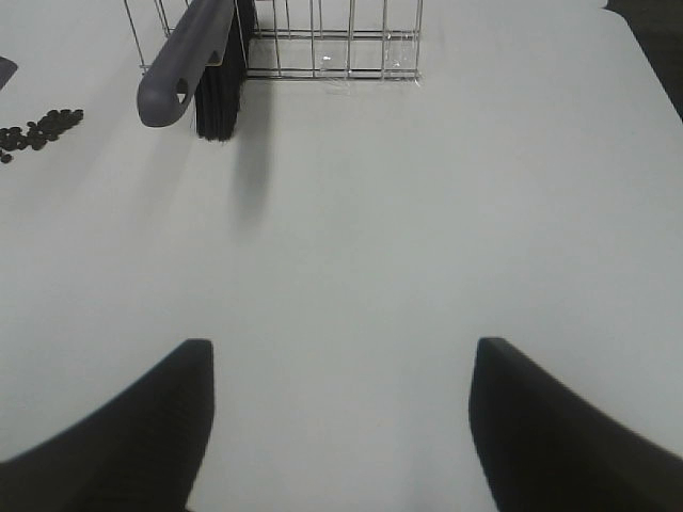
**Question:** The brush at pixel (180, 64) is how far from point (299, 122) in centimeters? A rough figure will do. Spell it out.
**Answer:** Thirty-six centimetres

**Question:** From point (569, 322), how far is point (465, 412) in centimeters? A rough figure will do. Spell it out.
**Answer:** Eleven centimetres

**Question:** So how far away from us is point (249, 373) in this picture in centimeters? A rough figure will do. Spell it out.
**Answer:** Thirty-six centimetres

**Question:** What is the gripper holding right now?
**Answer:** The gripper isn't holding anything; its two dark fingers are apart with only the pale surface in view between them.

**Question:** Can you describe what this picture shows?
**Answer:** Two dark gripper fingers reach over a mostly bare pale surface, with a dark-bristled brush with a grey handle by a metal wire rack at the top and a cluster of small dark round things at the left.

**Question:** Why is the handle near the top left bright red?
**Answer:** It isn't red; the handle near the top left is dark grey.

